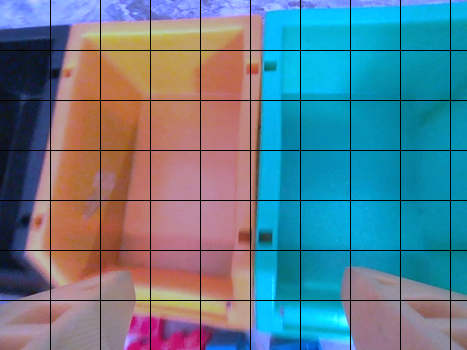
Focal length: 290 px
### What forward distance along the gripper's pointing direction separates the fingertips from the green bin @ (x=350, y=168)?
120 mm.

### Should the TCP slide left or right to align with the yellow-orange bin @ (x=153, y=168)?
Left.

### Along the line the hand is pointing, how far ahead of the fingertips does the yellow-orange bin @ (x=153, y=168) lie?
142 mm.

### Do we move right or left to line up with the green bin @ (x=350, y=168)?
Right.

